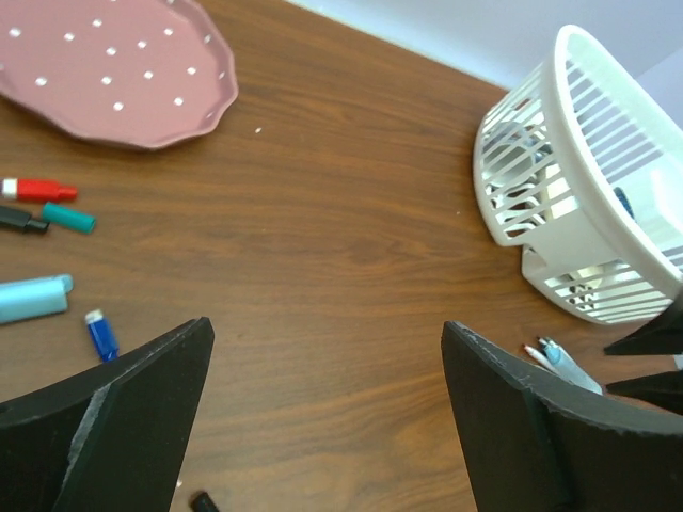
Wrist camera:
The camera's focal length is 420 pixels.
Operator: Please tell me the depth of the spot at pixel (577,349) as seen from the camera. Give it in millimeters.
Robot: 557 mm.
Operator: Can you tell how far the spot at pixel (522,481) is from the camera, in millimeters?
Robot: 82 mm.
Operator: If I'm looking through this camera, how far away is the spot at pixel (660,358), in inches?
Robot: 26.2 in.
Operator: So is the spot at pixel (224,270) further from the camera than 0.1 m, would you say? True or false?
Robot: True.
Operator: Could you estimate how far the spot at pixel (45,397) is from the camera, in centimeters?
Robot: 8.0 cm.
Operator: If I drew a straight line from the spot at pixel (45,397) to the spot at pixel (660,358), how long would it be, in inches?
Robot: 32.5 in.
